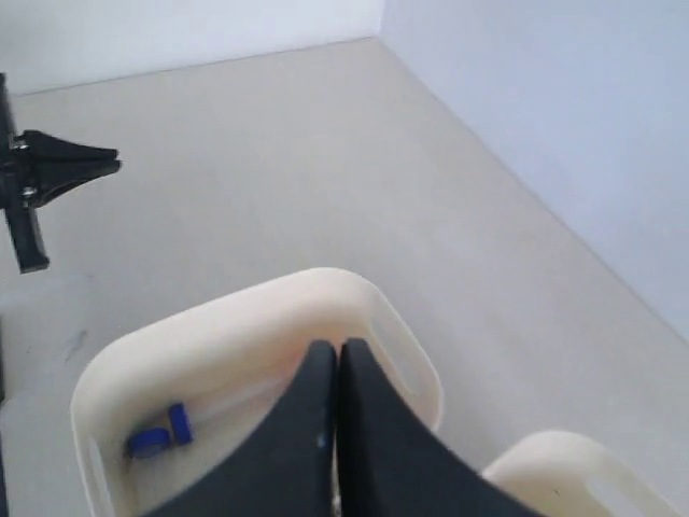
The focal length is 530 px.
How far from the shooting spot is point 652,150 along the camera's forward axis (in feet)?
2.01

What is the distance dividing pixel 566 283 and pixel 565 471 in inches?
12.64

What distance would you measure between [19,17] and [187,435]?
647mm

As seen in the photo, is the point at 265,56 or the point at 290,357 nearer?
the point at 290,357

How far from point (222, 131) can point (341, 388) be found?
77.8 cm

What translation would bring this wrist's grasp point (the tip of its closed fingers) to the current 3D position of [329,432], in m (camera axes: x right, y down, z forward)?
(-0.001, -0.002, -0.039)

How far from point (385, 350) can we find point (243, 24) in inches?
27.55

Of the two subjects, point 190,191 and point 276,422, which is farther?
point 190,191

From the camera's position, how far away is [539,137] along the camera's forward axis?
76.1 cm

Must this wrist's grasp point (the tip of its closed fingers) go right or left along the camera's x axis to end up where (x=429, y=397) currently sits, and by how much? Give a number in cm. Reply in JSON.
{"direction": "right", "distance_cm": 6.9}

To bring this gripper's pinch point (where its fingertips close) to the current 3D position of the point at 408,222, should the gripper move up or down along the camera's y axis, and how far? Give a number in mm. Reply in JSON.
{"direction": "up", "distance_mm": 50}

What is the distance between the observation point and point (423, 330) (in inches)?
24.02

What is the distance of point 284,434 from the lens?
78mm

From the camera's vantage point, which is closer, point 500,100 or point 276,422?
point 276,422

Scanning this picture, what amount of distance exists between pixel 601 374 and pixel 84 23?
2.807ft

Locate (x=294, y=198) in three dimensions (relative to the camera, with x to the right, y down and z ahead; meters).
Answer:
(-0.068, -0.052, 0.740)

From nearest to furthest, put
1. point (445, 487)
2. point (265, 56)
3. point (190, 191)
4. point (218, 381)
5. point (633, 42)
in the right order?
1. point (445, 487)
2. point (218, 381)
3. point (633, 42)
4. point (190, 191)
5. point (265, 56)

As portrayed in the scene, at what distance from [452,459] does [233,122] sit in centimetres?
82.5

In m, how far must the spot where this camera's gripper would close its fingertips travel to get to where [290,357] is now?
0.44

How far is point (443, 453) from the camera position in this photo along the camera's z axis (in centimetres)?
7.4

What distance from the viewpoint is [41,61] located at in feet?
2.69

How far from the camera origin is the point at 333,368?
0.10m

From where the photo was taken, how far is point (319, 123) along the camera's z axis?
874 mm

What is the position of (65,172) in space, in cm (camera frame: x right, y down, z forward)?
(-24.1, -5.4, 46.3)

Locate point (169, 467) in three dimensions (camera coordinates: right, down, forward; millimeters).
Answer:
(-153, 205, 473)

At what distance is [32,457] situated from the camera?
473mm

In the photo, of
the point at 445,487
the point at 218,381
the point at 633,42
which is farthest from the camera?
the point at 633,42
